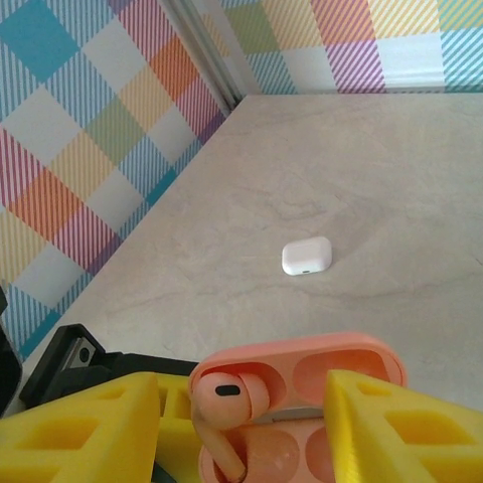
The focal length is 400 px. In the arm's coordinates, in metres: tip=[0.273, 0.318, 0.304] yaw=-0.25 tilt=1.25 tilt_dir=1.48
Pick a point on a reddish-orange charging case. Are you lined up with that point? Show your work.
Reddish-orange charging case: at (290, 450)
Where the gripper would land if lowered vertically: (276, 421)
Offset right in the picture: about 0.001 m
Offset up in the picture: about -0.006 m
Picture right, in the arm's axes = (cos(yaw), sin(yaw)) = (cos(-0.25), sin(-0.25)) = (0.969, -0.247)
Picture up, in the arm's axes = (-sin(yaw), cos(yaw)) = (0.247, 0.969)
Move = offset right * picture right + offset up * picture up = 0.001 * (0.969, -0.247) + (-0.006) * (0.247, 0.969) = (-0.001, -0.006) m
Target = tip + move = (0.273, 0.318) + (-0.001, -0.006) = (0.272, 0.312) m
Distance to move = sqrt((-0.001)^2 + (-0.006)^2) = 0.006 m
Lined up (within 0.02 m)? 0.006 < 0.02, so yes
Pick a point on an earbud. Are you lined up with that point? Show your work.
Earbud: at (226, 399)
Where the gripper would land if lowered vertically: (276, 421)
Offset right in the picture: about -0.009 m
Offset up in the picture: about 0.003 m
Picture right, in the arm's axes = (cos(yaw), sin(yaw)) = (cos(-0.25), sin(-0.25)) = (0.969, -0.247)
Picture up, in the arm's axes = (-sin(yaw), cos(yaw)) = (0.247, 0.969)
Move = offset right * picture right + offset up * picture up = -0.009 * (0.969, -0.247) + 0.003 * (0.247, 0.969) = (-0.008, 0.005) m
Target = tip + move = (0.273, 0.318) + (-0.008, 0.005) = (0.265, 0.323) m
Distance to move = sqrt((-0.008)^2 + 0.005^2) = 0.009 m
Lined up (within 0.02 m)? 0.009 < 0.02, so yes
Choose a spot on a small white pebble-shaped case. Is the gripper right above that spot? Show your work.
Small white pebble-shaped case: at (307, 256)
Where the gripper would land if lowered vertically: (276, 421)
Offset right in the picture: about -0.036 m, after correcting for the viewing angle (in raw pixels, the point is right of the landing spot)
Offset up in the picture: about 0.264 m
Picture right, in the arm's axes = (cos(yaw), sin(yaw)) = (cos(-0.25), sin(-0.25)) = (0.969, -0.247)
Picture up, in the arm's axes = (-sin(yaw), cos(yaw)) = (0.247, 0.969)
Move = offset right * picture right + offset up * picture up = -0.036 * (0.969, -0.247) + 0.264 * (0.247, 0.969) = (0.030, 0.265) m
Target = tip + move = (0.273, 0.318) + (0.030, 0.265) = (0.303, 0.583) m
Distance to move = sqrt(0.030^2 + 0.265^2) = 0.267 m
Lined up (within 0.02 m)? 0.267 >= 0.02, so no
